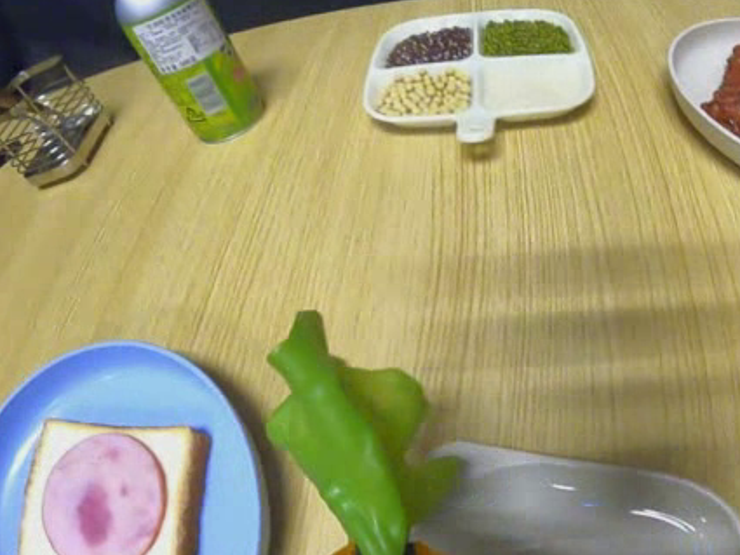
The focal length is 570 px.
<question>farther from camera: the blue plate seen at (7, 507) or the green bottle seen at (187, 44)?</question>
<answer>green bottle</answer>
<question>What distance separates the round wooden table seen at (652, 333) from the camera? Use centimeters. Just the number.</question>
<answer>24</answer>
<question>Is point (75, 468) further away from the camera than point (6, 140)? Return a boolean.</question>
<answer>False</answer>
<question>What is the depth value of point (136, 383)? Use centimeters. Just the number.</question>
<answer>28</answer>
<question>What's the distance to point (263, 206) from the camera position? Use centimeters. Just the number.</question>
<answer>37</answer>
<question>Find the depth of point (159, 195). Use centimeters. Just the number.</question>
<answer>42</answer>
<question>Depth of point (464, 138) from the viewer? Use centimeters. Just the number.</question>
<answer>32</answer>
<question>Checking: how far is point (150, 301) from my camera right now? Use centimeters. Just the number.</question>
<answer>34</answer>
